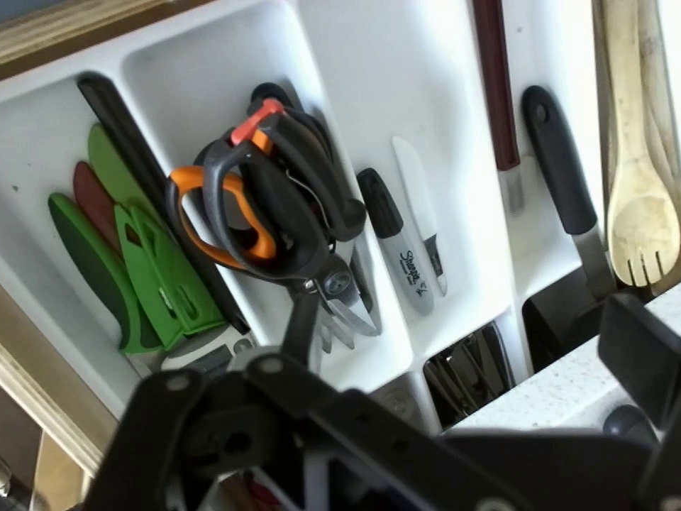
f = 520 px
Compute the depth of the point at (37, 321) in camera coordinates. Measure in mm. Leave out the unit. 280
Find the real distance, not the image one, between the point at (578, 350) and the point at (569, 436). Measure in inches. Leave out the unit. 11.2
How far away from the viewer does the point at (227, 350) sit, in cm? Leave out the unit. 36.0
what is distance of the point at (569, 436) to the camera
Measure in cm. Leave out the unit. 9.4
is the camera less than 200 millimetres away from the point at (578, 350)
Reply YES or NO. NO
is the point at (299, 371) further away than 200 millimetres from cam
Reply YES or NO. NO
